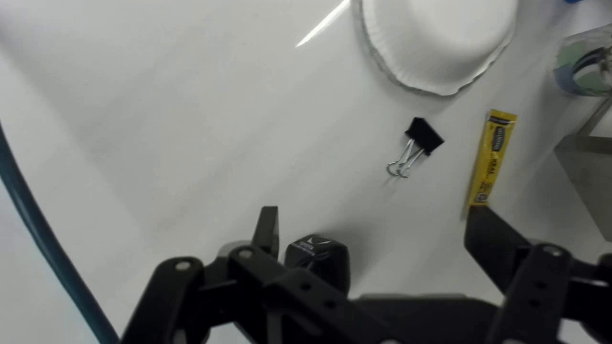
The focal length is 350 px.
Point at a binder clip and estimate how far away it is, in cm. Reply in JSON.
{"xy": [424, 136], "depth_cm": 32.0}
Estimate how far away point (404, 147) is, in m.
0.325
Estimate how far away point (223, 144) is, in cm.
27.2
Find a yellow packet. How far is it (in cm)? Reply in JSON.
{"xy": [493, 157], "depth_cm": 35.4}
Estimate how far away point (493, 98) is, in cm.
34.8
